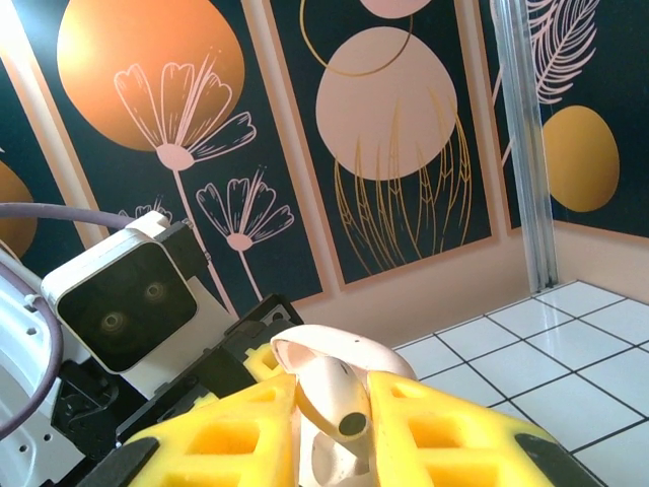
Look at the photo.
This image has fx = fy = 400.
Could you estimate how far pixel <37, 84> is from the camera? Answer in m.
0.574 m
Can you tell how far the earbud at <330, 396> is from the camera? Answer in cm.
8.1 cm
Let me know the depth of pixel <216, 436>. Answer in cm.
7.1 cm
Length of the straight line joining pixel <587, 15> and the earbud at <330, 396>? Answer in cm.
72.2 cm
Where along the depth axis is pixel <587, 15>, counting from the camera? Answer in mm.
574 mm
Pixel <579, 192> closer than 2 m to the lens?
yes
